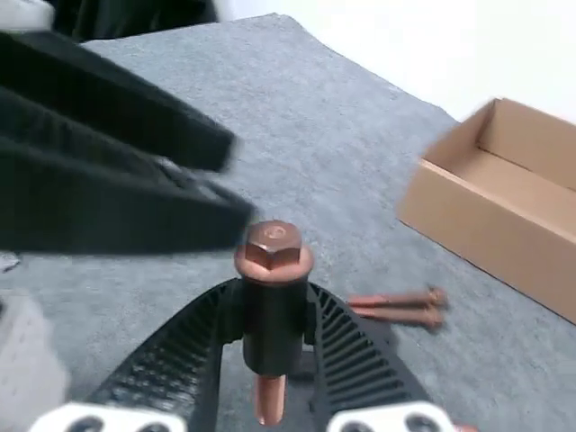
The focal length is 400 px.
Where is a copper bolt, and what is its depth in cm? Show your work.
Position in the image: (435, 297)
Opposite edges: (350, 297), (446, 295)
Span in the image = √((446 - 350)² + (297 - 295)²) = 96 px
Actual span ≈ 7.2 cm
Depth = focal length · actual span / span in the image = 400 · 7.2 / 96 = 30.0 cm
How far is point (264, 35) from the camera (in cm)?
65.4
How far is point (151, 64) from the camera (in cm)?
54.5
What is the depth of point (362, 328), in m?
0.10
